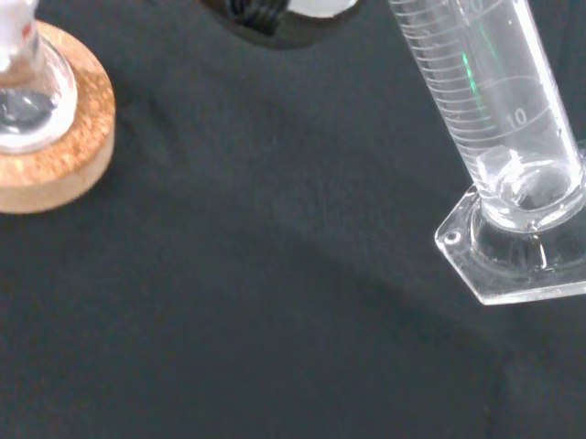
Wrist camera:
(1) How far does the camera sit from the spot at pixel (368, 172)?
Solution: The spot at pixel (368, 172) sits 0.313 m from the camera.
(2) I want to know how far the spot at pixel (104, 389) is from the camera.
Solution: The camera sees the spot at pixel (104, 389) at a depth of 0.230 m.
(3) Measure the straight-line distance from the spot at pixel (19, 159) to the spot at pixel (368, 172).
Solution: The distance of the spot at pixel (19, 159) from the spot at pixel (368, 172) is about 0.175 m.
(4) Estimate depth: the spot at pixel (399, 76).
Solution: The spot at pixel (399, 76) appears at a camera distance of 0.347 m.
